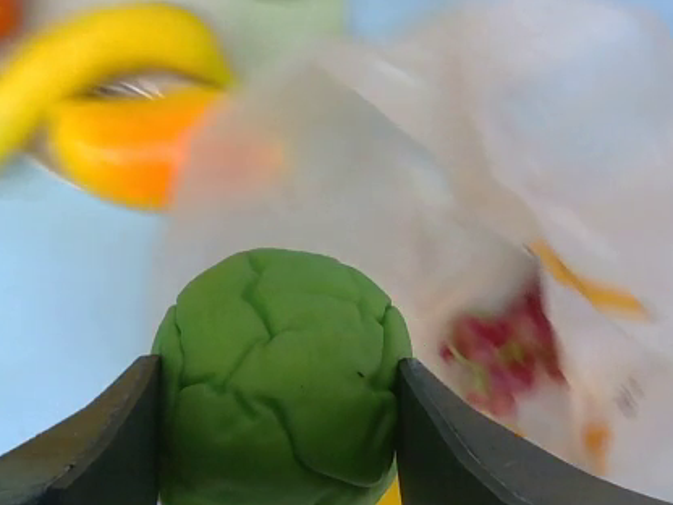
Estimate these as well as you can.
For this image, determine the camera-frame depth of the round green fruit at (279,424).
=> It's 119 millimeters away.
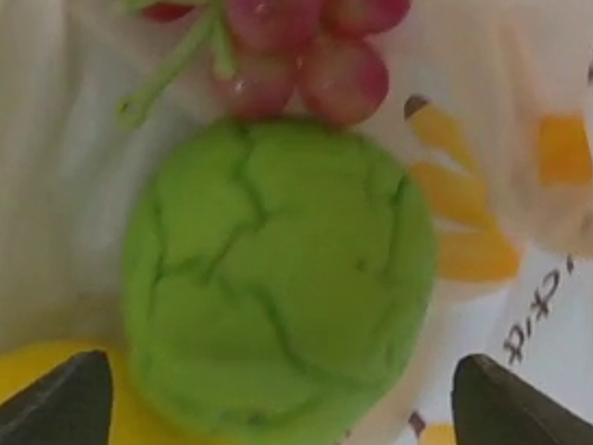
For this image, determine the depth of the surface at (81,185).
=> It's 204 millimeters away.
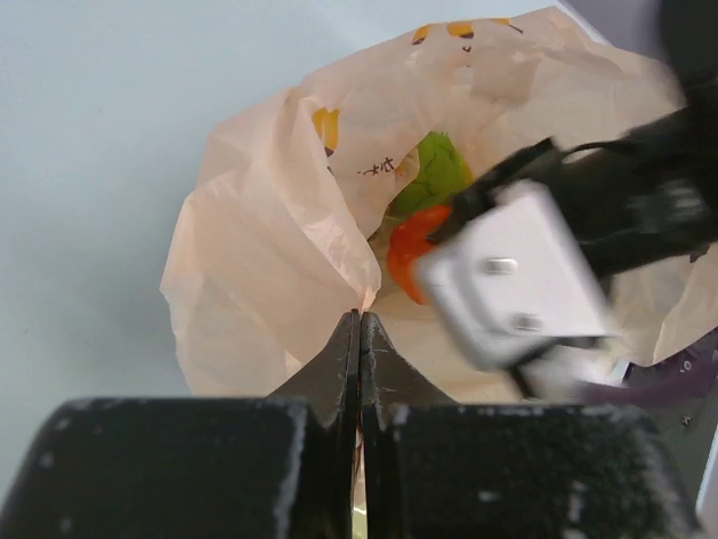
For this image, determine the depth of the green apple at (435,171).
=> It's 345 millimeters away.
